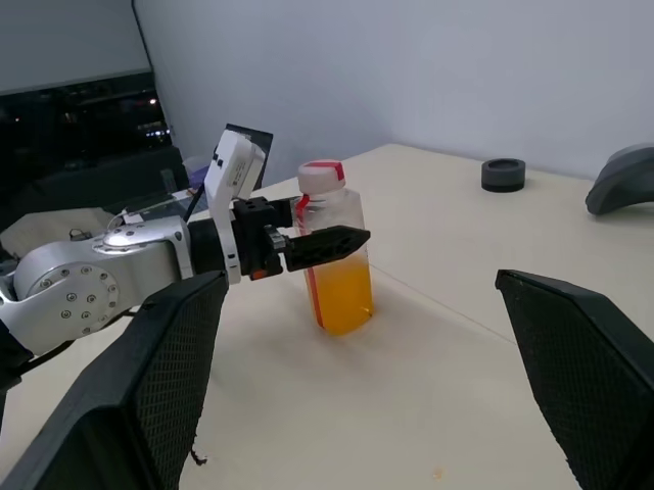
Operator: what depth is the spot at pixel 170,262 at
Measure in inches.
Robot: 11.4 in
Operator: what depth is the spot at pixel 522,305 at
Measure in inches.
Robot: 3.6 in
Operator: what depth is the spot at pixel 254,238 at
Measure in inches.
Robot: 12.1 in
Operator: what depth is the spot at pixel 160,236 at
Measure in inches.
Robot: 11.3 in
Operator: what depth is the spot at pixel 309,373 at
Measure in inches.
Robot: 13.7 in
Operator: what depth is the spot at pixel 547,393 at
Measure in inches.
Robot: 3.2 in
